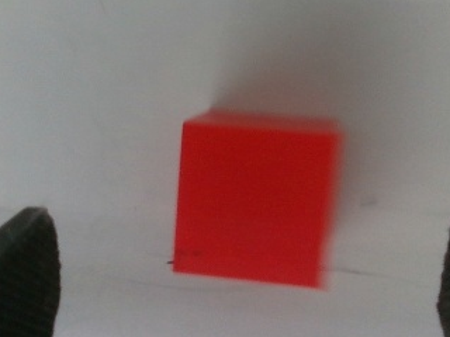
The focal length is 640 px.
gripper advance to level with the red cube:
8 centimeters
